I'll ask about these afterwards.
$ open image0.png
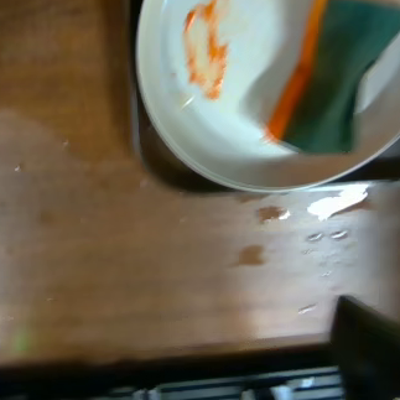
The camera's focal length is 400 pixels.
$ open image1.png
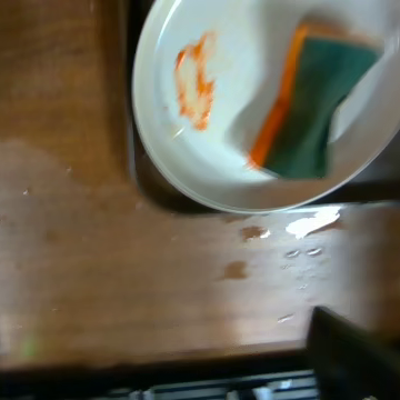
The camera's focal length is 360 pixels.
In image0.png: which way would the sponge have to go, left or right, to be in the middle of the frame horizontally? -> Left
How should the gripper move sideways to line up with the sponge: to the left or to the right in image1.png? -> Right
